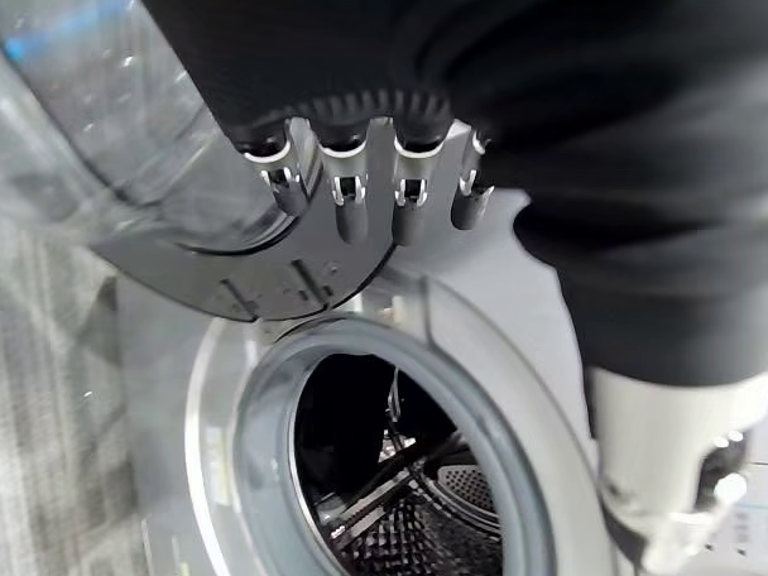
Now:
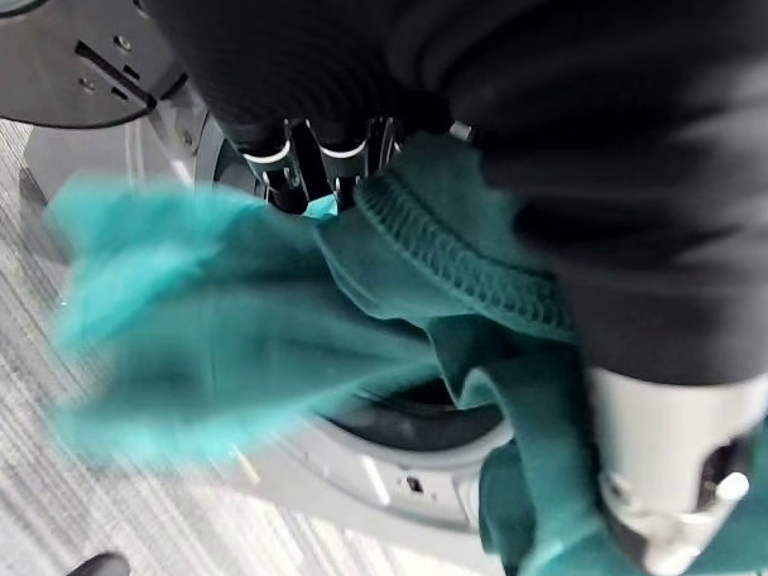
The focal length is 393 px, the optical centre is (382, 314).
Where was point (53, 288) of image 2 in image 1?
[87, 379]
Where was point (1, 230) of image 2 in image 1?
[67, 321]
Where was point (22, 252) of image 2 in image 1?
[75, 342]
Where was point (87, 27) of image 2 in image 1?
[234, 268]
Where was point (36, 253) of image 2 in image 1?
[87, 346]
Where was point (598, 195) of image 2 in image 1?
on the gripper
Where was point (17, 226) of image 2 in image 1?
[81, 321]
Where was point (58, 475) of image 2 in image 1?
[7, 559]
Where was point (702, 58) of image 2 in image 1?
on the gripper
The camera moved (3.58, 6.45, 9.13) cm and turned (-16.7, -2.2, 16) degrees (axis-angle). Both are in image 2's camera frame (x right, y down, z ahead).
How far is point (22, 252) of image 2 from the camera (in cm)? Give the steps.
Match in image 1: (75, 342)
Lens distortion: small
Without the rotation = (75, 342) rotated by (16.7, 2.2, -16) degrees = (104, 308)
Disparity in x = 104 - 22 = 82 px
Pixels from centre = 104 - 382 = -278 px
Depth = (focal length · move right - pixels from centre · move ahead) / disparity = (393 · 3.58 - (-278) · 9.13) / 82 = (1406.94 - (-2538.14)) / 82 = 3945.08 / 82 = 48.1 cm
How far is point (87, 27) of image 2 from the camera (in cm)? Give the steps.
Match in image 1: (234, 268)
Lens distortion: small
Without the rotation = (234, 268) rotated by (16.7, 2.2, -16) degrees = (218, 192)
Disparity in y = 192 - 27 = 165 px
Pixels from centre = 192 - 314 = -122 px
Depth = (focal length · move down - pixels from centre · move ahead) / disparity = (393 · 6.45 - (-122) · 9.13) / 165 = (2534.85 - (-1113.86)) / 165 = 3648.71 / 165 = 22.1 cm
